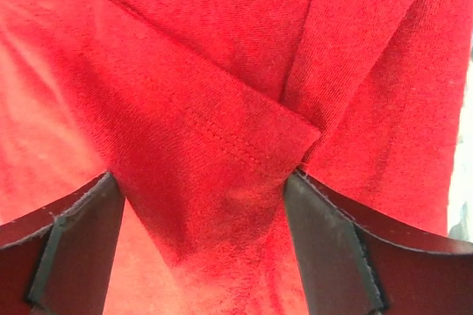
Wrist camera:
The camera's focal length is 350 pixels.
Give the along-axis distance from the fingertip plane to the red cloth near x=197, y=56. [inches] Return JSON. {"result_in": 1.0}
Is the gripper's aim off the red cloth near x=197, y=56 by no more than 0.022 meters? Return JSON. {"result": false}
